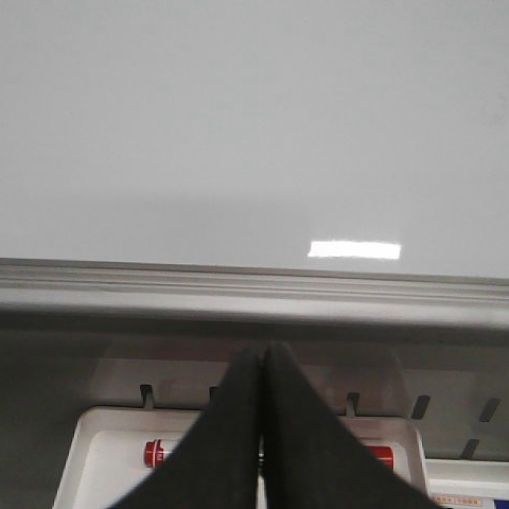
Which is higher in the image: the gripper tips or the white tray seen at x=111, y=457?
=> The gripper tips.
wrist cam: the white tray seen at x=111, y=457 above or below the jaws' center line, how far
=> Down: 15.6cm.
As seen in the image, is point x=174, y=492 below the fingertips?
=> Yes.
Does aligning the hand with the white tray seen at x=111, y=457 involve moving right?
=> No.
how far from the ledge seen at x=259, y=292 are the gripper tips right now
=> 8.4cm.
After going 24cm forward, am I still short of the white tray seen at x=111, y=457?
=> No.
